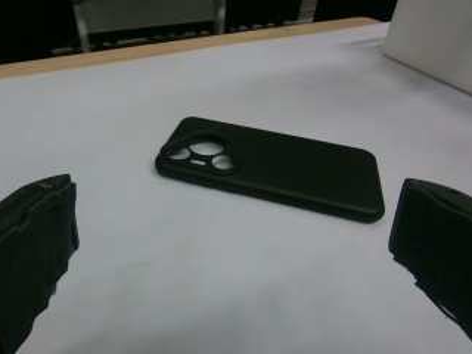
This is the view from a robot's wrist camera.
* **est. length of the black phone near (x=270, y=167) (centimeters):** 16.1
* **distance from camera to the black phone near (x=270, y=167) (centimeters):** 23.7
